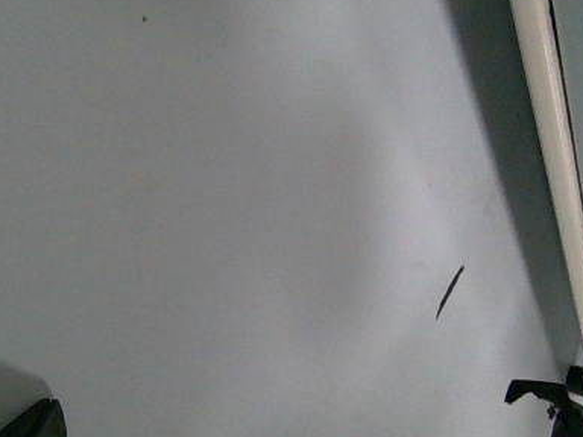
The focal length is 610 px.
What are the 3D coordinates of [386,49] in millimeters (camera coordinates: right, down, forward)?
(21, -38, 145)

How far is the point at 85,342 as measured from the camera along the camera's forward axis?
95mm

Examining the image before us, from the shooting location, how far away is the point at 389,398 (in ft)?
0.59

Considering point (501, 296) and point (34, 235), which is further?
point (501, 296)

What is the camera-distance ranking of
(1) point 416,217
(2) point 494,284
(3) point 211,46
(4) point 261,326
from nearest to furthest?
(3) point 211,46
(4) point 261,326
(1) point 416,217
(2) point 494,284

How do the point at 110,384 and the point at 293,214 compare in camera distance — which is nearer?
the point at 110,384

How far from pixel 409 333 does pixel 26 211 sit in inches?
5.03

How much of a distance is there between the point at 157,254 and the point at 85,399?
27 mm

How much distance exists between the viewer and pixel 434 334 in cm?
19.5

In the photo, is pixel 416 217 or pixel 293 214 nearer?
pixel 293 214

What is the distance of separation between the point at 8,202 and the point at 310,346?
3.24 inches

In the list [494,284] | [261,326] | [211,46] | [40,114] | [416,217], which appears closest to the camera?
[40,114]

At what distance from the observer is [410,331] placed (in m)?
0.18

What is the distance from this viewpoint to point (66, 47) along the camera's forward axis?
0.09 meters

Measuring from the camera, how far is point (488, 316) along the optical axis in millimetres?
221

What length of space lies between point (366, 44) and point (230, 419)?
8.7 centimetres

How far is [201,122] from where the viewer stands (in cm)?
10.7

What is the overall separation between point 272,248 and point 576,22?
0.288ft

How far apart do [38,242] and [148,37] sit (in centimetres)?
3.6

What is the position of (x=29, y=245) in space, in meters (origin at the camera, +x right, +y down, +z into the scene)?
(-0.038, 0.004, 0.086)

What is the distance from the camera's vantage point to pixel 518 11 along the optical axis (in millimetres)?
149

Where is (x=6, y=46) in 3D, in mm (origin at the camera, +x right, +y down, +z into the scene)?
(-38, -23, 80)

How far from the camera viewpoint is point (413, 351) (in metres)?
0.19
